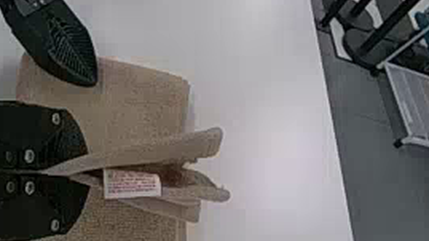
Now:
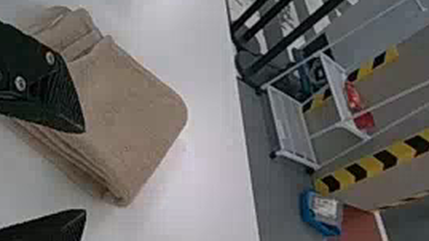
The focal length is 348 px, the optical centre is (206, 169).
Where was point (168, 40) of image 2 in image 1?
[228, 35]
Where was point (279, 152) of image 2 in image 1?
[406, 139]
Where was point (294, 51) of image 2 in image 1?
[418, 16]
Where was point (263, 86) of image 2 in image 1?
[380, 65]
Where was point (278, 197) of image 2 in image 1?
[408, 192]
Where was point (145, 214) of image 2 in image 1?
out of view
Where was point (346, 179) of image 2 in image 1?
out of view
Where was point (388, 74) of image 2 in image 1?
out of view
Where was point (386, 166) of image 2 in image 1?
out of view
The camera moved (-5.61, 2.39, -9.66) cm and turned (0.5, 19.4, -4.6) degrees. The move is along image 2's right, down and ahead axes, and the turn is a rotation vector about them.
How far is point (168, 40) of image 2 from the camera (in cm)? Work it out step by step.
Same point in image 1: (228, 35)
Lens distortion: small
Corrected for the turn = (228, 35) rotated by (-0.5, -19.4, 4.6) degrees = (119, 32)
Disparity in x = 119 - 168 = -49 px
Pixels from centre = 119 - 206 = -87 px
Depth = (focal length * move right - pixels from centre * move ahead) / disparity = (348 * (-5.61) - (-87) * (-9.66)) / (-49) = (-1952.28 - 840.42) / (-49) = -2792.7 / (-49) = 57.0 cm
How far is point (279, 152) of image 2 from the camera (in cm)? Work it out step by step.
Same point in image 1: (406, 139)
Lens distortion: small
Corrected for the turn = (406, 139) rotated by (-0.5, -19.4, 4.6) degrees = (272, 155)
Disparity in x = 272 - 279 = -7 px, too small to triangulate
Estimated depth ~ 216.1 cm
